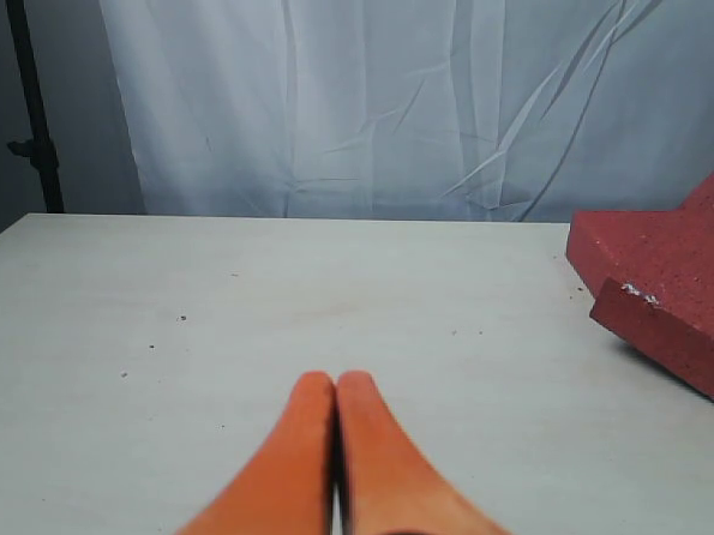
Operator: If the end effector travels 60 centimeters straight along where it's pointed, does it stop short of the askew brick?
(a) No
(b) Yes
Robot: a
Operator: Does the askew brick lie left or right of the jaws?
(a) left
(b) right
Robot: b
